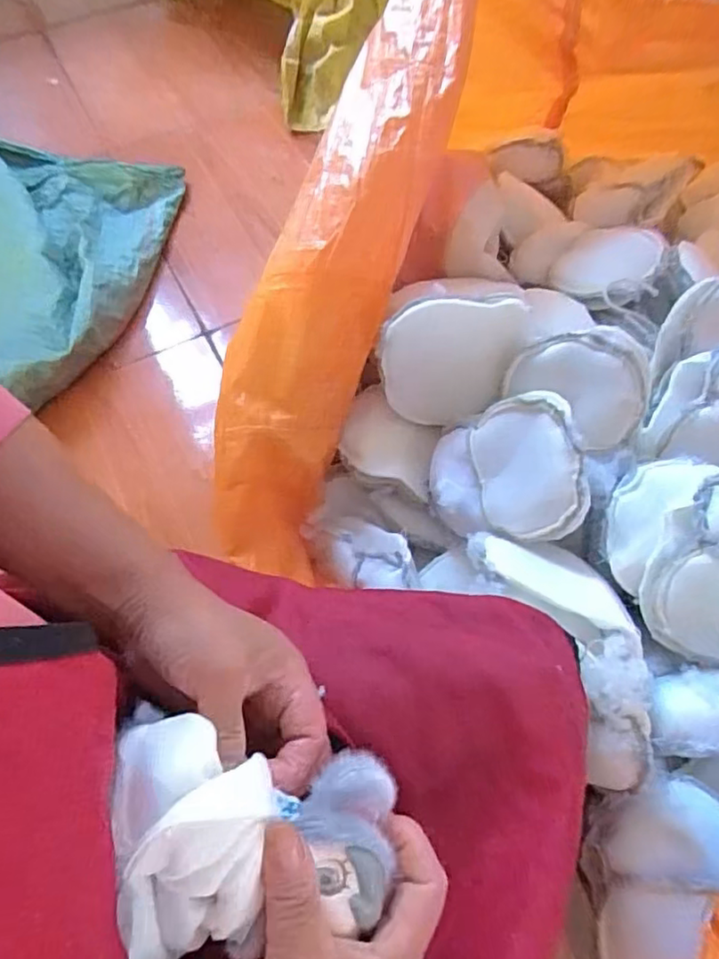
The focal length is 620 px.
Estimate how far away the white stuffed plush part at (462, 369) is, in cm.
66.5
